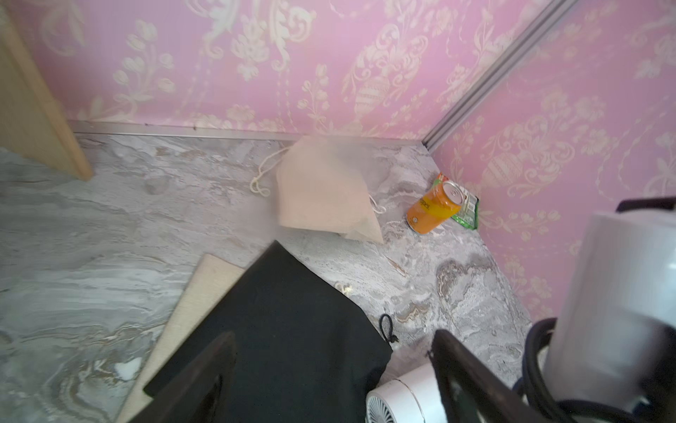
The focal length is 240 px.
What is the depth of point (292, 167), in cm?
41.8
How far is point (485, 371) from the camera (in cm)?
7.1
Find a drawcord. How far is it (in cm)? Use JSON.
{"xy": [390, 338], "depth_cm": 38.3}
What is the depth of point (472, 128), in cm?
69.7
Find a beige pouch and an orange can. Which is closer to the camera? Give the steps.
Beige pouch: at (325, 201), depth ≈ 39.2 cm
Orange can: at (440, 203), depth ≈ 46.2 cm
Depths: 39.2 < 46.2
Closer: beige pouch
